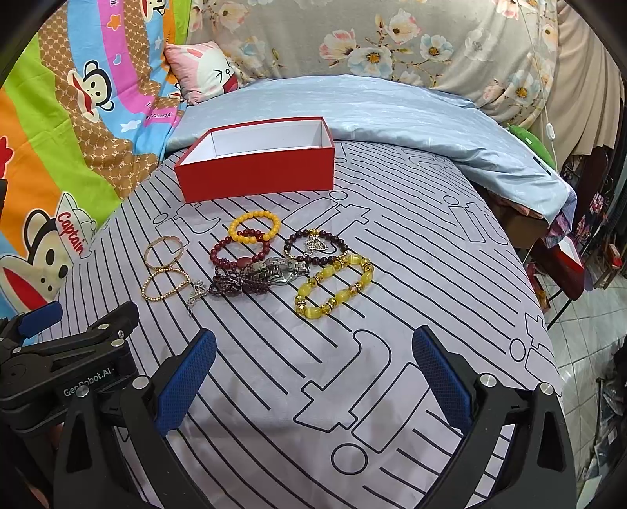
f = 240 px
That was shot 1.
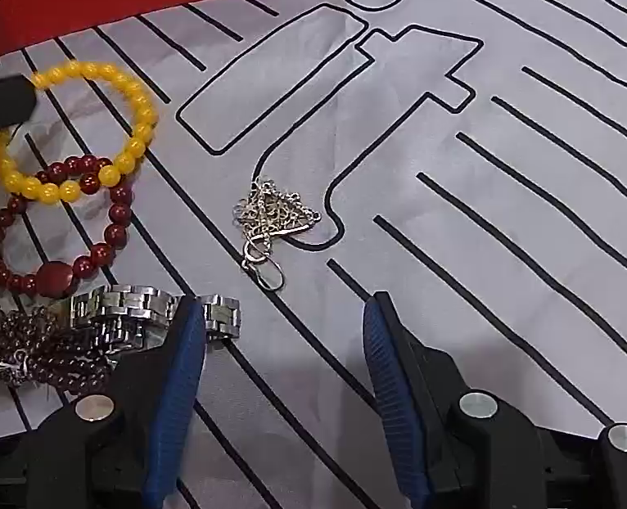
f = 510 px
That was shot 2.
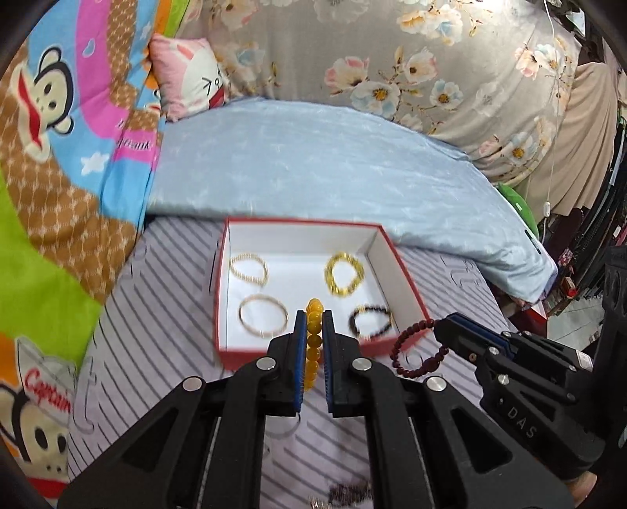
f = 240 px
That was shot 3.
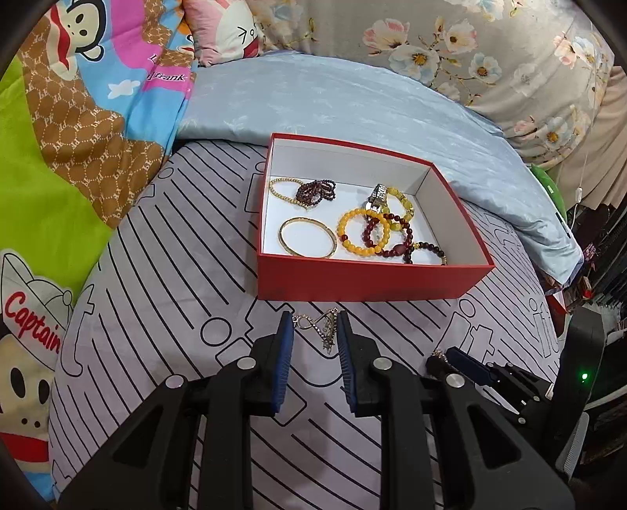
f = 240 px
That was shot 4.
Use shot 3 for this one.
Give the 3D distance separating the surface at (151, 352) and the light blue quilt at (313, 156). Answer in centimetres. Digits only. 52.3
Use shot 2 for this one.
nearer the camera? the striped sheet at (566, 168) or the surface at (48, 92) striped sheet at (566, 168)
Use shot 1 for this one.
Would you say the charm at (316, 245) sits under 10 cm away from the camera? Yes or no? no
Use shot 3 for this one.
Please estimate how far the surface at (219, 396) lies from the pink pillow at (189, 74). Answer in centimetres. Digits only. 89.4
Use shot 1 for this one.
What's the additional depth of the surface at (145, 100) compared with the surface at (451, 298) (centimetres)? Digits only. 27.8
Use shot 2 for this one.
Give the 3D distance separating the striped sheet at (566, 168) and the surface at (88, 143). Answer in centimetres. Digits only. 17.1
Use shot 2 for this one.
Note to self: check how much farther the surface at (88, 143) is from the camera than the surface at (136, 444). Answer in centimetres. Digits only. 10.7
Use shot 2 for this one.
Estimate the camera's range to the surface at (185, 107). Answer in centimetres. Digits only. 17.7
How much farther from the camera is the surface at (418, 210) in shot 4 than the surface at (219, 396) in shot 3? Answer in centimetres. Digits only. 26.1
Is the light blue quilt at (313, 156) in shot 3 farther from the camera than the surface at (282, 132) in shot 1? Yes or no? yes
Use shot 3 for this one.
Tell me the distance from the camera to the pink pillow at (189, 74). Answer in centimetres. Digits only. 55.3
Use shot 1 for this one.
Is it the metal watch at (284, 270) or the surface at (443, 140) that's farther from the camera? surface at (443, 140)
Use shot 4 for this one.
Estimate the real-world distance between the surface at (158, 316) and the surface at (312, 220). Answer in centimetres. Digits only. 18.6
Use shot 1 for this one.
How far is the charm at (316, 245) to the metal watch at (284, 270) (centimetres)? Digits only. 5.0
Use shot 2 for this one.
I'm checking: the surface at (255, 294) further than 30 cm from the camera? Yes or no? no
